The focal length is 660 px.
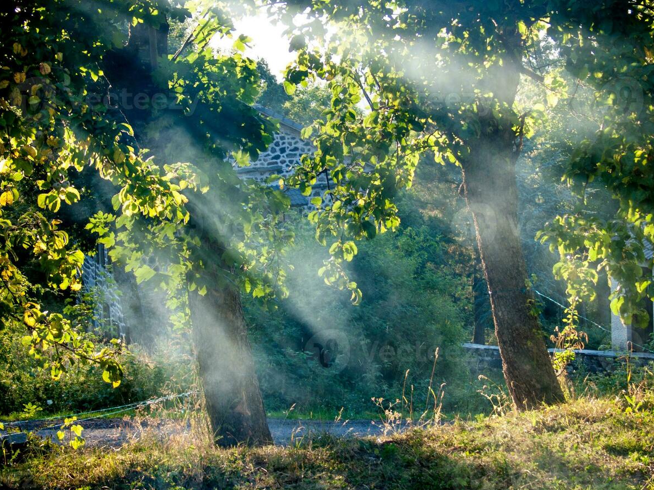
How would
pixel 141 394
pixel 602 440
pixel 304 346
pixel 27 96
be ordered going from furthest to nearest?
pixel 304 346, pixel 141 394, pixel 602 440, pixel 27 96

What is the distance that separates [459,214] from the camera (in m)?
26.4

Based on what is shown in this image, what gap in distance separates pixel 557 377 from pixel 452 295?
10.3 m

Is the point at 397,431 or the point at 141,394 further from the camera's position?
the point at 141,394

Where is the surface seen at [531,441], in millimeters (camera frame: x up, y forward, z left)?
(-1696, 5730, -1757)

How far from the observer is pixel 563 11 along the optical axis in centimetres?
494

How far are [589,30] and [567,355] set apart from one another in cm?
484

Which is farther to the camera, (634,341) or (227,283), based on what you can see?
(634,341)

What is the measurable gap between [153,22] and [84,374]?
26.7 feet

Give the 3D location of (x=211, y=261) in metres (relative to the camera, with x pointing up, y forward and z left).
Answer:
(-0.14, 5.55, 0.97)

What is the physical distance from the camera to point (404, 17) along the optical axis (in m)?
6.32

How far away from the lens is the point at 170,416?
8.20 meters

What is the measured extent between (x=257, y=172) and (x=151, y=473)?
48.8 feet

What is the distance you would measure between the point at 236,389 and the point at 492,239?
3423 mm

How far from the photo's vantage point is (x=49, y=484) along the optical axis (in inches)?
200

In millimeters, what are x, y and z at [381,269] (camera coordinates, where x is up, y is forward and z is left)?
(-539, 14898, -1221)

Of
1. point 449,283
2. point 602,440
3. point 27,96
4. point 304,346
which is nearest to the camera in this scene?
point 27,96

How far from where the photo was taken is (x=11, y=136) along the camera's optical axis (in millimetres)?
3994

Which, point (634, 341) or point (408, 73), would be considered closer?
point (408, 73)

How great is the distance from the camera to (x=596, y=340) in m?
22.1

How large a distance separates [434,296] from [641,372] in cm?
585

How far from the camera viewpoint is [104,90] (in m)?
5.70

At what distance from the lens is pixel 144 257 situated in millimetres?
7401
